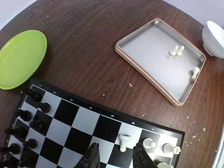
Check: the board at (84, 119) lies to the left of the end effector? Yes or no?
yes
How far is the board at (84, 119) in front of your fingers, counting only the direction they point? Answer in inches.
Still 2.5 in.
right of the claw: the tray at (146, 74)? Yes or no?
yes
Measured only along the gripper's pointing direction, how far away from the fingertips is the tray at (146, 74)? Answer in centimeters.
That'd be 13.1 cm.
